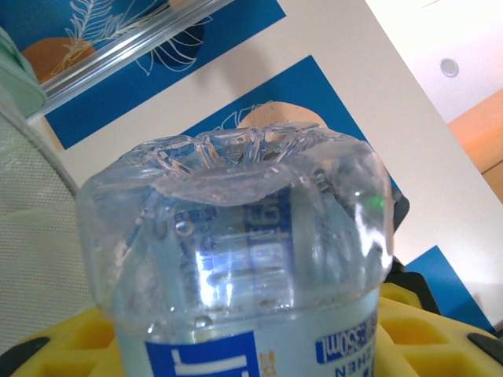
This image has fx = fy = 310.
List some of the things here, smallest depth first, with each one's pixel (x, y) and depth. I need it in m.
1. light green fabric bag: [43, 285]; 0.271 m
2. light green fabric bag: [17, 76]; 0.474 m

